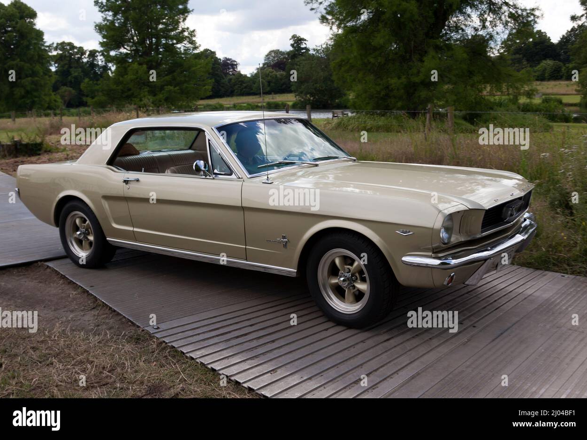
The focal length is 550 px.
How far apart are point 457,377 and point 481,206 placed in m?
1.12

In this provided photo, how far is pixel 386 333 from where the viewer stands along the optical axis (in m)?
3.88

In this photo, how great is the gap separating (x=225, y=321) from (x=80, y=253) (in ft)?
7.44

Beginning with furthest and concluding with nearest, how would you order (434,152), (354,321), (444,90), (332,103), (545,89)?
(332,103) → (545,89) → (444,90) → (434,152) → (354,321)

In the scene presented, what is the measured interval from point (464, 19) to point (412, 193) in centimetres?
3091

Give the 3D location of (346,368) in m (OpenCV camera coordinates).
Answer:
(0.32, 0.92, 3.36)

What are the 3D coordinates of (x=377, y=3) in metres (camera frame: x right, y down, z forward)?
(4.48, -11.47, 28.95)

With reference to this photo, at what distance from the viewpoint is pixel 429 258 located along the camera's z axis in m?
3.46

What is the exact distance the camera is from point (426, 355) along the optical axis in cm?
352

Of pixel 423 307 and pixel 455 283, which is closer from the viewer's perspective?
pixel 455 283

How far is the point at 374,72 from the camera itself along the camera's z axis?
3140 centimetres

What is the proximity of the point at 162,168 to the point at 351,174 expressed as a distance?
7.27ft

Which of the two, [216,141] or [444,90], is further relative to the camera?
[444,90]

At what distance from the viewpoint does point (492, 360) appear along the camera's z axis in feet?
11.2

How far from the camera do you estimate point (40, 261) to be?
5816 millimetres

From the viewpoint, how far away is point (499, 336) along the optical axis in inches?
150

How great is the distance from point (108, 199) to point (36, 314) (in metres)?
1.29

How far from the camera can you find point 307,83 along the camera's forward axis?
49.6 metres

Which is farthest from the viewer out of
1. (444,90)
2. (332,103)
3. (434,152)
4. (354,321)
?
(332,103)

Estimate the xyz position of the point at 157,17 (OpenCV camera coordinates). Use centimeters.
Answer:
(-1028, -1533, 4120)

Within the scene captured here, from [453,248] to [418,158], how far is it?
227 inches

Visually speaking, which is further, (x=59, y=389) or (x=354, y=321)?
(x=354, y=321)
